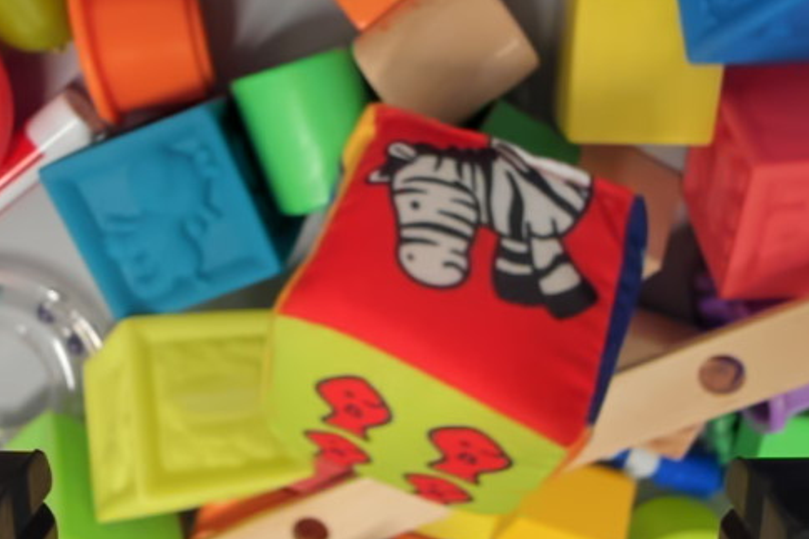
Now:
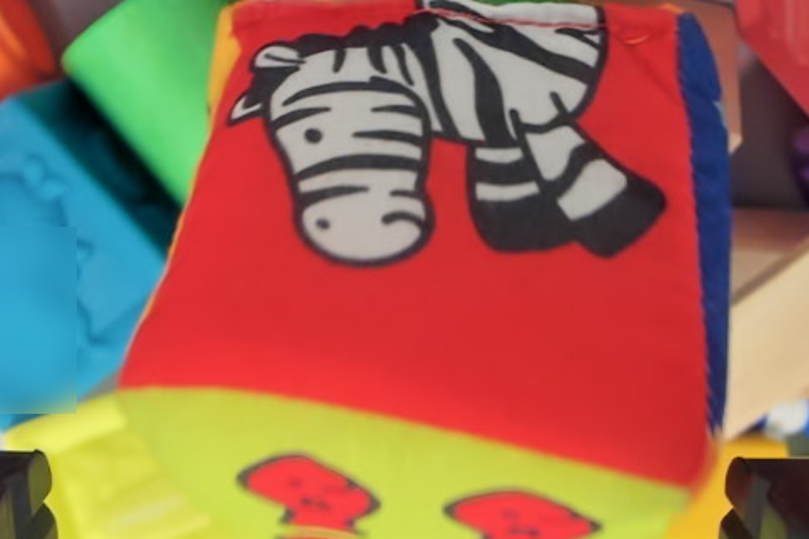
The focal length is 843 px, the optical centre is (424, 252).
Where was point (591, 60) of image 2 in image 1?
[579, 207]
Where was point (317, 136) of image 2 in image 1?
[417, 206]
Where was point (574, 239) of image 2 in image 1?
[543, 304]
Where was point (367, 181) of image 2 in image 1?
[439, 239]
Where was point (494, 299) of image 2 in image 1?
[492, 325]
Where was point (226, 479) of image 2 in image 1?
[308, 382]
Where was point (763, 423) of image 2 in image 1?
[622, 461]
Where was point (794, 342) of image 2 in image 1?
[654, 408]
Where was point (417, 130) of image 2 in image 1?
[473, 219]
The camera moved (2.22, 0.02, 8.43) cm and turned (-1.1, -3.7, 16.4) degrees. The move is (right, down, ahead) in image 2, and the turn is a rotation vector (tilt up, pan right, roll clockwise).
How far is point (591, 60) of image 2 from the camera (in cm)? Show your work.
In image 1: (579, 207)
Lens distortion: small
Without the rotation = (579, 207) rotated by (1.1, 3.7, -16.4) degrees = (614, 140)
Disparity in y = 140 - 60 = 80 px
Pixels from centre = 140 - 252 = -112 px
Depth = (focal length * move down - pixels from centre * move ahead) / disparity = (843 * 0.02 - (-112) * 8.43) / 80 = (16.86 - (-944.16)) / 80 = 961.02 / 80 = 12.0 cm
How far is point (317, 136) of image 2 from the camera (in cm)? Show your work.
In image 1: (417, 206)
Lens distortion: small
Without the rotation = (417, 206) rotated by (1.1, 3.7, -16.4) degrees = (456, 186)
Disparity in x = 456 - 317 = 139 px
Pixels from centre = 456 - 424 = 32 px
Depth = (focal length * move right - pixels from centre * move ahead) / disparity = (843 * 2.22 - 32 * 8.43) / 139 = (1871.46 - 269.76) / 139 = 1601.7 / 139 = 11.5 cm
